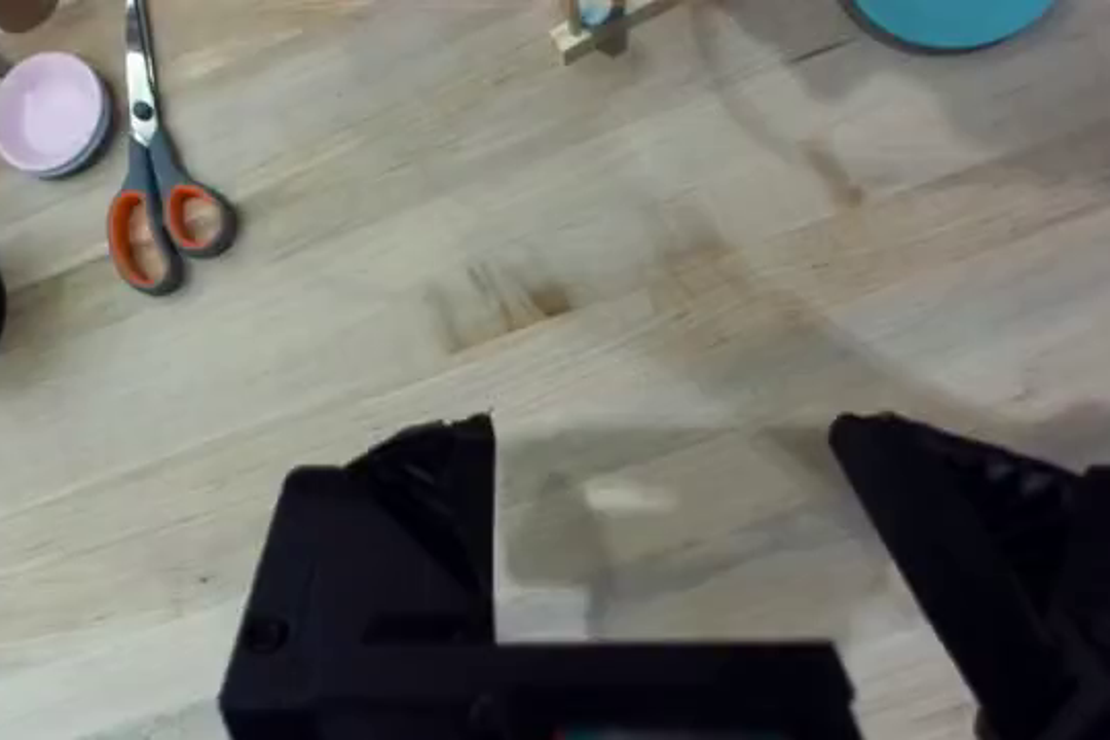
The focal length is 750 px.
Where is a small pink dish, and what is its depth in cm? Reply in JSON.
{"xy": [50, 116], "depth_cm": 47.9}
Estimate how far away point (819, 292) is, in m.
0.394
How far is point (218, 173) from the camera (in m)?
0.465
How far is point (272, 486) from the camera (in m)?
0.429
